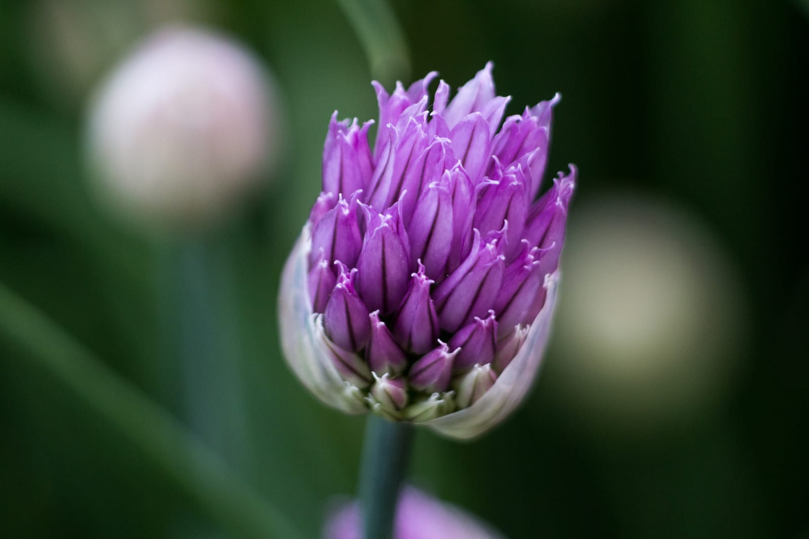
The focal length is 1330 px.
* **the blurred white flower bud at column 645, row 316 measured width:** 18 millimeters
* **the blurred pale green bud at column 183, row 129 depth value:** 118 millimeters
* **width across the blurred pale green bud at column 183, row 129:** 17 millimeters
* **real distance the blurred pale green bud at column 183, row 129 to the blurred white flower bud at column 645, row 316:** 46 millimeters
